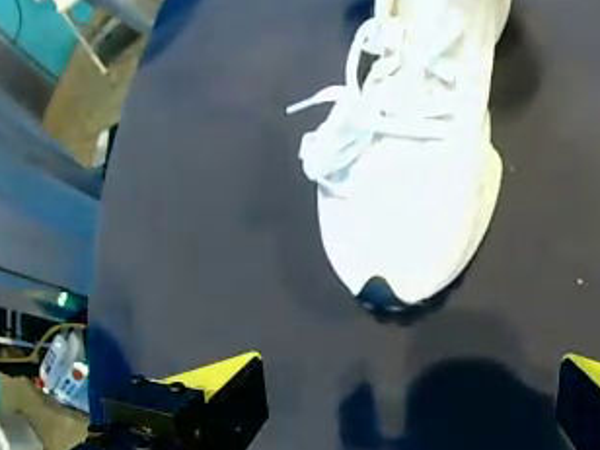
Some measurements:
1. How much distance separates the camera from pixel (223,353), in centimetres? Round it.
Depth: 28 cm.
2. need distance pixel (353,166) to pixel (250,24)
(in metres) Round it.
I'd say 0.24 m.
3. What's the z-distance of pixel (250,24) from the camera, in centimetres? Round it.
That's 38 cm.
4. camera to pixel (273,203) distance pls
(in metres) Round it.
About 0.30 m.
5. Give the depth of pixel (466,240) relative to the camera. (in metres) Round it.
Looks like 0.20 m.
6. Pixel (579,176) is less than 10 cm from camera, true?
No.
